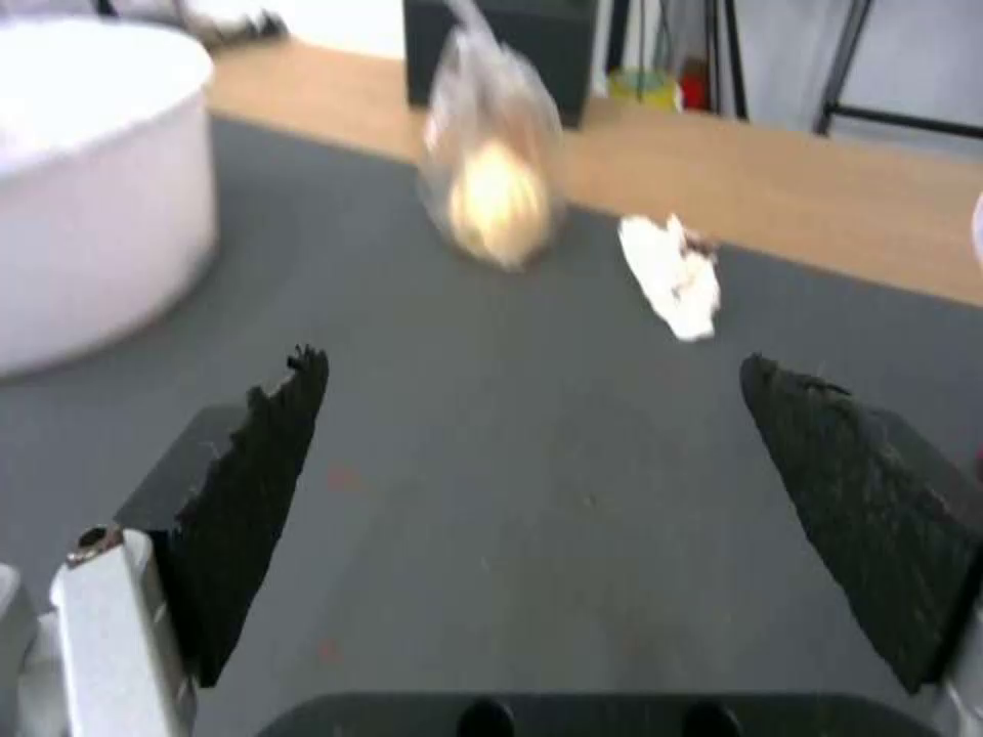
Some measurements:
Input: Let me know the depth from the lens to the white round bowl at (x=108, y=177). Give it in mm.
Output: 245
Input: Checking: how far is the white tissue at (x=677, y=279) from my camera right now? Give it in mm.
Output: 330
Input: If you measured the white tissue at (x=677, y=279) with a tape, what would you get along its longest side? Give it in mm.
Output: 88
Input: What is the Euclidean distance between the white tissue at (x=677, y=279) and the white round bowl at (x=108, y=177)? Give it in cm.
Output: 32.4
